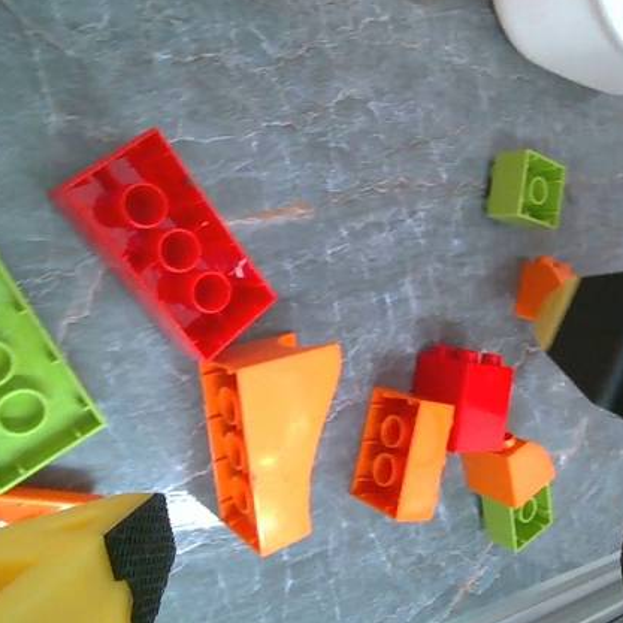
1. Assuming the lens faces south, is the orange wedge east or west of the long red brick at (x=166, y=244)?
west
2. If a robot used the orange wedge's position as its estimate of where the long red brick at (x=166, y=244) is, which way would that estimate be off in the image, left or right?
right
